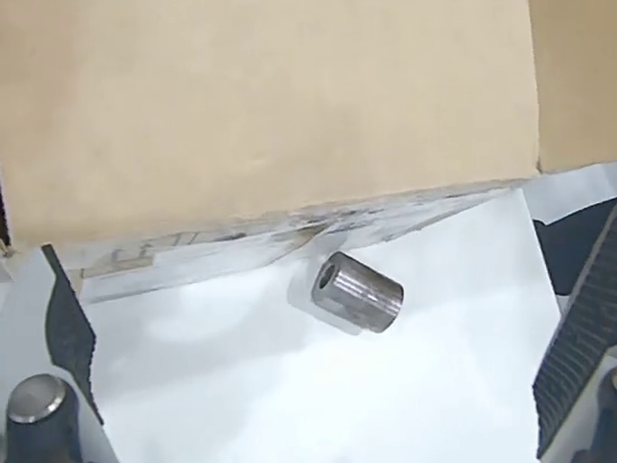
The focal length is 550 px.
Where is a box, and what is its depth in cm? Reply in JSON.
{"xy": [234, 46], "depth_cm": 18.9}
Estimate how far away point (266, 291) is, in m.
0.346
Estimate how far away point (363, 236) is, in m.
0.325
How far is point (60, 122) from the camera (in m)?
0.159
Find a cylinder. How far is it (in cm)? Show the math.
Location: (358, 296)
Edges: (317, 273), (397, 313)
Size in the image = sqrt((397 - 317)**2 + (313 - 273)**2) = 89 px
Actual size ~ 5.6 cm
Depth = focal length * actual size / size in the image = 550 * 5.6 / 89 = 34.6 cm
